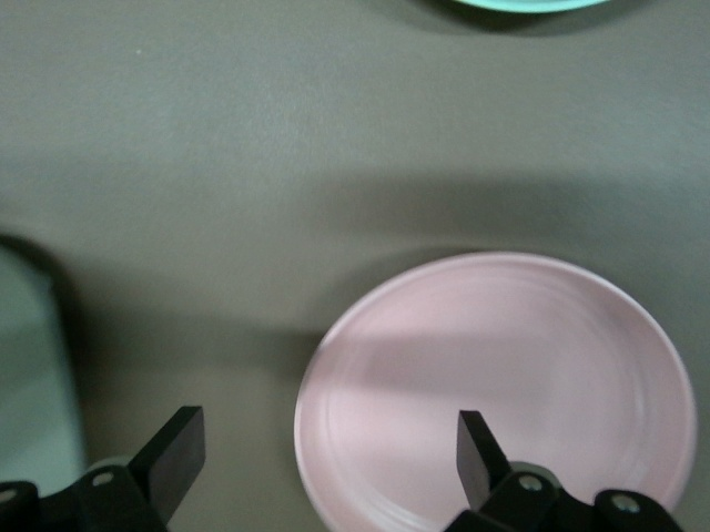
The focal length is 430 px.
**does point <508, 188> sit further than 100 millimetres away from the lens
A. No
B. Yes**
B

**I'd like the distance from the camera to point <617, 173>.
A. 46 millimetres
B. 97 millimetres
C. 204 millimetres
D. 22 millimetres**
C

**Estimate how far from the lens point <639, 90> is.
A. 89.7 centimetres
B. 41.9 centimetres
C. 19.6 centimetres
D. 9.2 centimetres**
C

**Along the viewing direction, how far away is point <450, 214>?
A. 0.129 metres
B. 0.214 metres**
B

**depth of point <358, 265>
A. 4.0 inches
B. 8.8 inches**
B

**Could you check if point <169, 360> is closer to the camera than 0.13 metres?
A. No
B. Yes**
A

